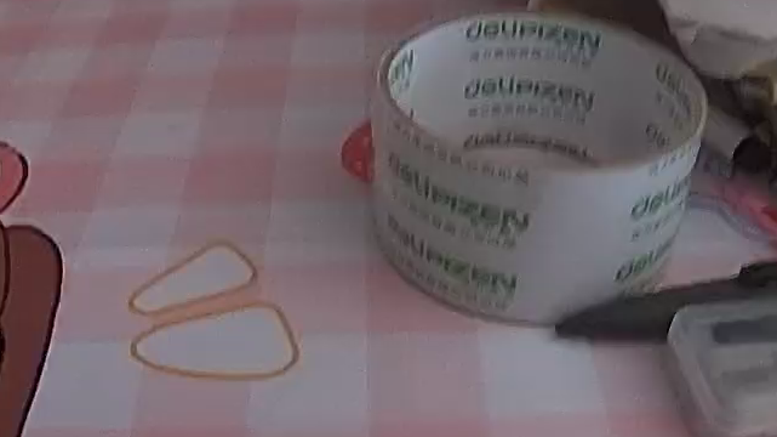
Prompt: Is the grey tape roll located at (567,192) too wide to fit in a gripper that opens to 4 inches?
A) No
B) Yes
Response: A

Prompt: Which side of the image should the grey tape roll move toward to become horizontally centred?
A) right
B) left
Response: B

